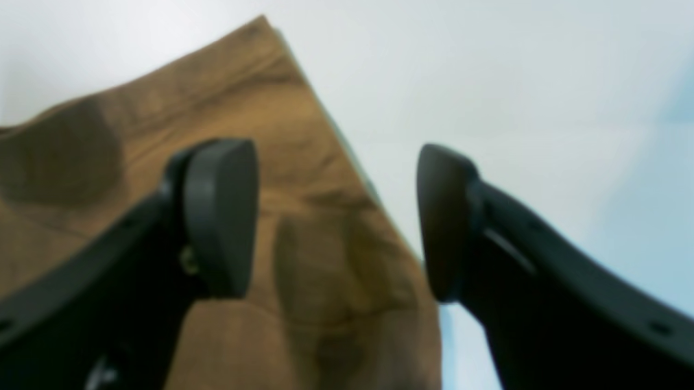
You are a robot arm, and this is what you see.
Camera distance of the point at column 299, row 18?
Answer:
It's 14.7 cm away.
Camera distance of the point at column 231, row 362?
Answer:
It's 15.5 cm away.
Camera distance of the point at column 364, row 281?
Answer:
It's 14.8 cm away.
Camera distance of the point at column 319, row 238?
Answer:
It's 15.0 cm away.
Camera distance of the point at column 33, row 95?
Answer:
It's 15.4 cm away.
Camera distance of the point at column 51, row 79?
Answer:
It's 15.4 cm away.
